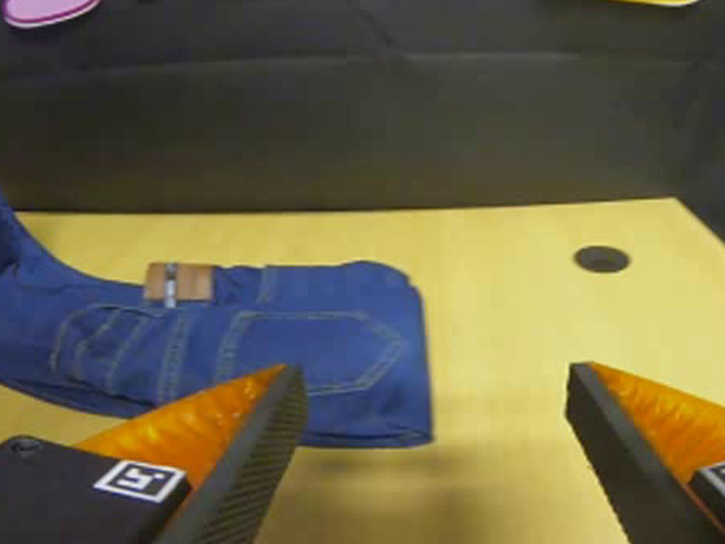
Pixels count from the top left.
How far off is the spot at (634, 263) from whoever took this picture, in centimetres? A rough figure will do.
47 centimetres, roughly.
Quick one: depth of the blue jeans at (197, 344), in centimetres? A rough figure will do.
40 centimetres or so.
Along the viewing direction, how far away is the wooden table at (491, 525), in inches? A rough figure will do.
Somewhere near 11 inches.
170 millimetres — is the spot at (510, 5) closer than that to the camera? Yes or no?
no
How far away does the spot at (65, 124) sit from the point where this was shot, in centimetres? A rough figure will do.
About 53 centimetres from the camera.
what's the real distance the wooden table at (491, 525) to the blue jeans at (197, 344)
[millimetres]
It's about 260 millimetres.
